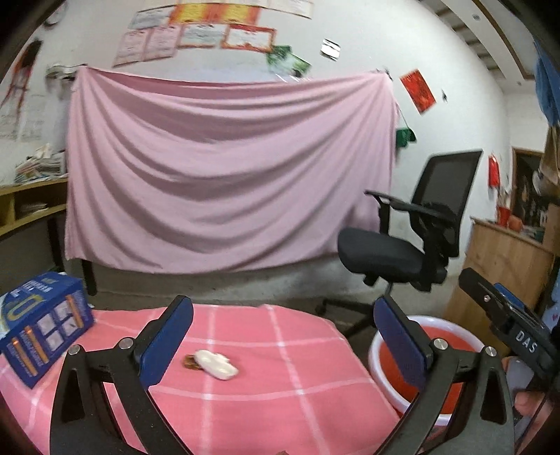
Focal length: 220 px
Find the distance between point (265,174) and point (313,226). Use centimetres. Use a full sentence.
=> Measured point to point, point (265,174) and point (313,226) are 36.9 cm apart.
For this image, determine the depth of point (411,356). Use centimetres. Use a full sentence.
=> Relative to the camera, point (411,356) sits at a depth of 6.4 cm.
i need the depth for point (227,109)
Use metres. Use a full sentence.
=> The camera is separated from point (227,109) by 0.861 m.
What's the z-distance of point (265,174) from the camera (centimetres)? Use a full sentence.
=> Point (265,174) lies at roughly 98.6 cm from the camera.
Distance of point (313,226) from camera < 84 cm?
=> no
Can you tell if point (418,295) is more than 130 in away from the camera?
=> no
